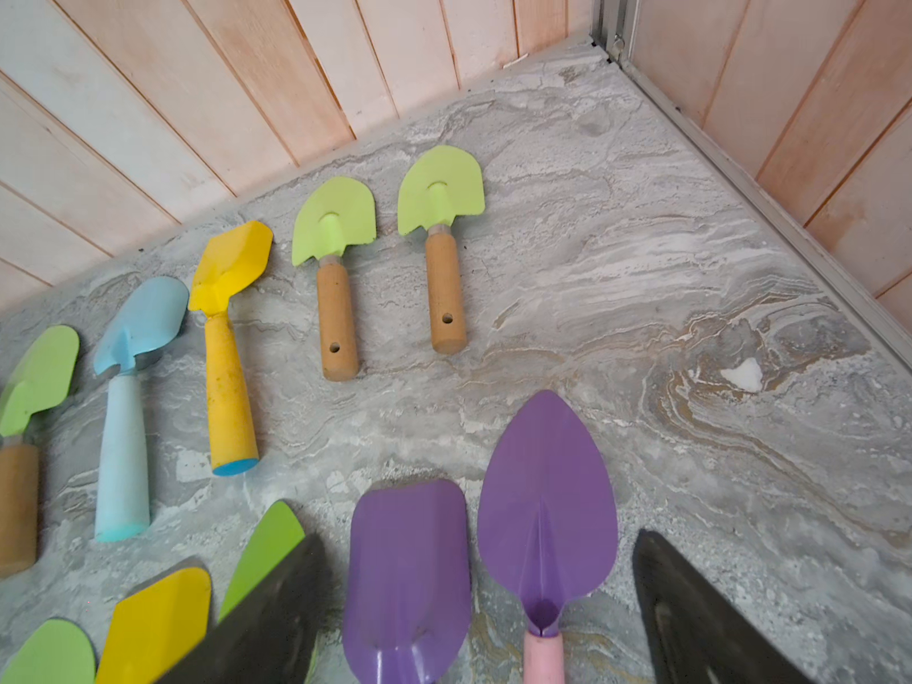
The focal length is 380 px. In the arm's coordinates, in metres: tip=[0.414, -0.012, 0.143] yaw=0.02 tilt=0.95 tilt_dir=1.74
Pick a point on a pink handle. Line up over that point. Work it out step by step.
Pink handle: at (544, 662)
Where the gripper would land: (530, 551)
Gap right in the image ≈ 0.003 m
Gap up in the image ≈ -0.042 m
Image right, in the arm's axes = (cos(yaw), sin(yaw)) = (cos(0.02), sin(0.02)) = (1.000, 0.020)
Image up, in the arm's axes = (-sin(yaw), cos(yaw)) = (-0.020, 1.000)
Move = gap right × image right + gap up × image up = 0.003 × (1.000, 0.020) + (-0.042) × (-0.020, 1.000) = (0.004, -0.042) m
Goal = tip + move = (0.414, -0.012) + (0.004, -0.042) = (0.418, -0.054) m
Length of the move = √(0.004² + (-0.042)²) = 0.042 m
Lined up already (within 0.02 m)? 0.042 ≥ 0.02, so no
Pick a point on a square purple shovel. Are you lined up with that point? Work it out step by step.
Square purple shovel: at (407, 569)
Where the gripper would land: (530, 551)
Gap right in the image ≈ -0.066 m
Gap up in the image ≈ -0.008 m
Image right, in the arm's axes = (cos(yaw), sin(yaw)) = (cos(0.02), sin(0.02)) = (1.000, 0.020)
Image up, in the arm's axes = (-sin(yaw), cos(yaw)) = (-0.020, 1.000)
Move = gap right × image right + gap up × image up = -0.066 × (1.000, 0.020) + (-0.008) × (-0.020, 1.000) = (-0.066, -0.009) m
Goal = tip + move = (0.414, -0.012) + (-0.066, -0.009) = (0.348, -0.021) m
Length of the move = √((-0.066)² + (-0.009)²) = 0.067 m
Lined up (within 0.02 m)? 0.067 ≥ 0.02, so no
